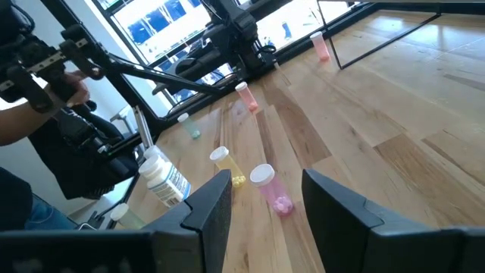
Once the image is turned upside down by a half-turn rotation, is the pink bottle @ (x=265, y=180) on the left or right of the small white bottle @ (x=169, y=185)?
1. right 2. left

2. left

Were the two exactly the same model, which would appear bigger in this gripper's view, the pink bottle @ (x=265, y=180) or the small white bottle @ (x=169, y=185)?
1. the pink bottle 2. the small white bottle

1. the pink bottle

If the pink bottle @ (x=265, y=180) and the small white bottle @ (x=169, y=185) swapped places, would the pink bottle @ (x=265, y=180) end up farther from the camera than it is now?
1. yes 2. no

1. yes

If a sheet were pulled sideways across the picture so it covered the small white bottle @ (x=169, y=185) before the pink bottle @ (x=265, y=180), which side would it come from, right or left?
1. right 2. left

2. left

